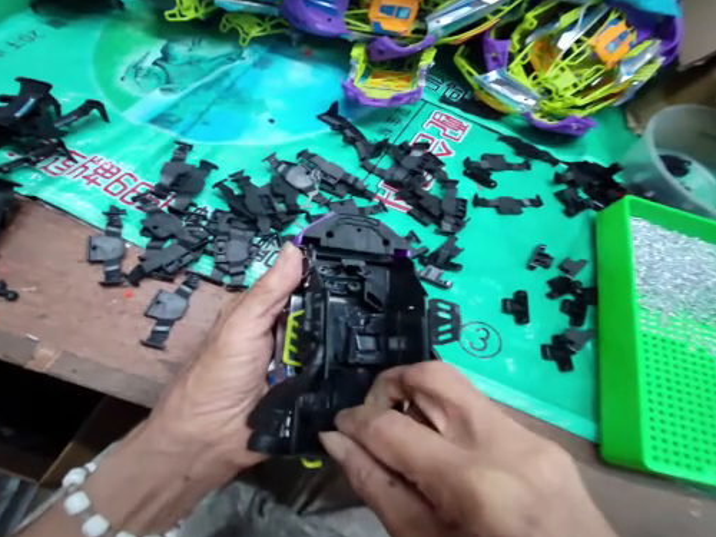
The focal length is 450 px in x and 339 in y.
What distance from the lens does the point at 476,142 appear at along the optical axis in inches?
15.61

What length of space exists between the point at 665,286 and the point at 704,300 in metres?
0.035

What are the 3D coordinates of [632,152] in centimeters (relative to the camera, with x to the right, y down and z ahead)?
(25.0, -14.3, 43.3)

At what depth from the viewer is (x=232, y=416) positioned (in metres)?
0.188

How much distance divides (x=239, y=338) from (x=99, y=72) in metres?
0.309

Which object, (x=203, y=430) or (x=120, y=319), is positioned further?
(x=120, y=319)

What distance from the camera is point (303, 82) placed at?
37.1 cm

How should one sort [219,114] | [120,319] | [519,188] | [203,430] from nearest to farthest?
[203,430] < [120,319] < [219,114] < [519,188]

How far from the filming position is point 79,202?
256 mm

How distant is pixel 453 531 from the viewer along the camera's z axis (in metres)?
0.136

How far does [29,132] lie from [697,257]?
1.634ft

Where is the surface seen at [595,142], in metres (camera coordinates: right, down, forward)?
(0.213, -0.153, 0.422)

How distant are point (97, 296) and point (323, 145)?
218mm

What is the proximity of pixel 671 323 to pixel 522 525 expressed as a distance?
11.16 inches

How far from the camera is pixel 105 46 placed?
32.8cm

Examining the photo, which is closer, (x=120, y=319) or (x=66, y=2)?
(x=120, y=319)

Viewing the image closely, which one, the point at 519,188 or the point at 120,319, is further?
the point at 519,188

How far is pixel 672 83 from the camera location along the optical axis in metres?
0.427

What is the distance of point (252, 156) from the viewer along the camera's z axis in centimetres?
31.6

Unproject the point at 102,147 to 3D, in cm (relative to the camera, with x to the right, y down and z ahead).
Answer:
(-17.6, -11.0, 28.5)

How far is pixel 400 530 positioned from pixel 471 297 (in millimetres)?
192

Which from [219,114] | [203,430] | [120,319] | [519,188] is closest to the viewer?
[203,430]

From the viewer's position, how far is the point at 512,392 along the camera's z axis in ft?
0.957
